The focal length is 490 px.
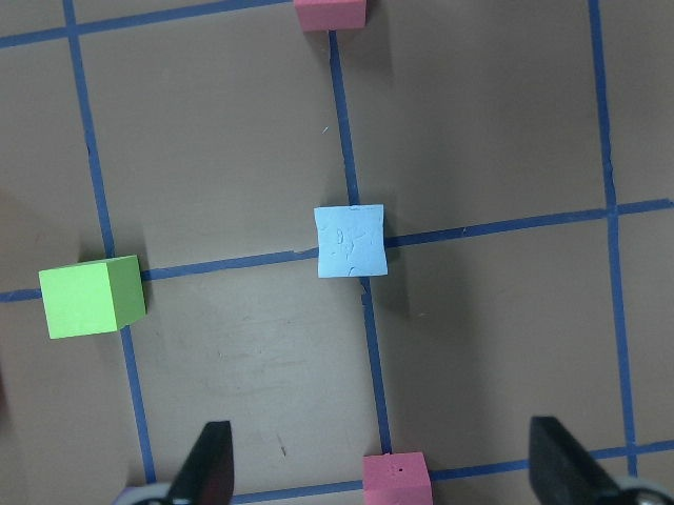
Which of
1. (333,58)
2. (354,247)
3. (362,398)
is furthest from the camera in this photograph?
(362,398)

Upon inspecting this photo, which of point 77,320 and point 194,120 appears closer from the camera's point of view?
point 77,320

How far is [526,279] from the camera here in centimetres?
46.9

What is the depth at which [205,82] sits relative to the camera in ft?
1.51

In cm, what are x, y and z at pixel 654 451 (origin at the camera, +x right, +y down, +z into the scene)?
(31.1, 19.9, 48.1)

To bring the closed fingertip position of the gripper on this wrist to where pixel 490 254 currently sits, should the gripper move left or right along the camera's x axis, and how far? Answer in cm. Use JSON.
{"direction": "right", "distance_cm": 13.1}

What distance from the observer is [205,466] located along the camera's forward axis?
0.393 ft

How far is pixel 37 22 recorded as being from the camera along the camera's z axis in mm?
460

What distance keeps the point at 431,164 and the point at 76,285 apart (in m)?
0.34

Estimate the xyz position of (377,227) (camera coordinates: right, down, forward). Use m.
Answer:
(0.031, -0.021, 0.423)

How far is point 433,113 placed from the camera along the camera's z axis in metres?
0.46

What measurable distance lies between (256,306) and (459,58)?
0.30 metres

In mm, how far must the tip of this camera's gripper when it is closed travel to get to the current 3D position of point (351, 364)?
327

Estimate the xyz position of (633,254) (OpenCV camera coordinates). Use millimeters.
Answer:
(278, 2, 464)

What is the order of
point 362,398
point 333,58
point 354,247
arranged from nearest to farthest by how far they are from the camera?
1. point 354,247
2. point 333,58
3. point 362,398

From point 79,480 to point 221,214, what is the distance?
316 mm

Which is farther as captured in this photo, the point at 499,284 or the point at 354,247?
the point at 499,284

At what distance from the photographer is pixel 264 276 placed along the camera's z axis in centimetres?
47.7

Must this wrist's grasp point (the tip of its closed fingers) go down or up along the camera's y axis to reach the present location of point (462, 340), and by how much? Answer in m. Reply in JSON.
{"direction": "down", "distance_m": 0.028}

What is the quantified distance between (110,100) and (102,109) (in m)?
0.01

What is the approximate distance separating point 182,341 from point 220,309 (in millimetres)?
50

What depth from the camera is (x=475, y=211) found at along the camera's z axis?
1.526ft

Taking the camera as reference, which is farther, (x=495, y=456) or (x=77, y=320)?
(x=495, y=456)

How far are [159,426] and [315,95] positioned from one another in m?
0.36

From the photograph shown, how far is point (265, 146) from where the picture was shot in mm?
465

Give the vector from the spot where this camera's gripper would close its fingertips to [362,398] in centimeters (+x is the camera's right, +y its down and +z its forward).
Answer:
(0.9, 8.8, 32.5)

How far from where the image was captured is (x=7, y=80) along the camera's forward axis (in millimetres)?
466
